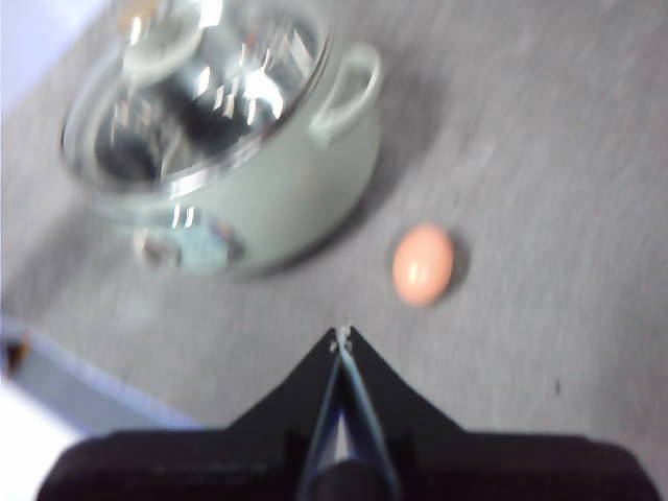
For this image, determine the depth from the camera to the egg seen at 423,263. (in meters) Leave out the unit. 0.332
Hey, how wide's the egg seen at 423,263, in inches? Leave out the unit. 1.8
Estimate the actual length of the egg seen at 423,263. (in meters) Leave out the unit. 0.063
